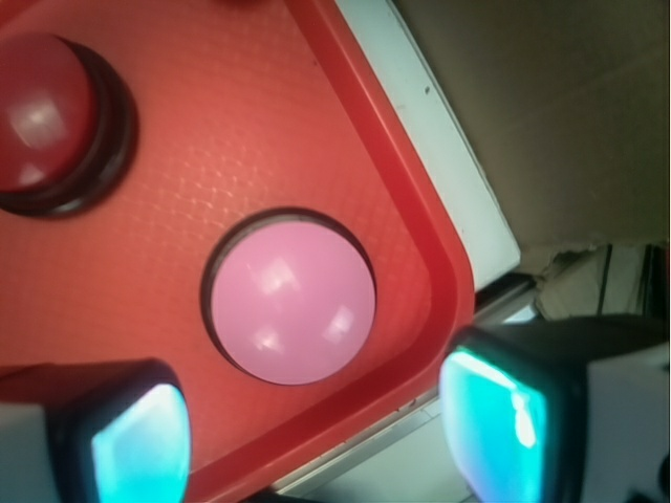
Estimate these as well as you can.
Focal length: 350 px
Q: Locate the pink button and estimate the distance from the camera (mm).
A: column 291, row 297, 146 mm
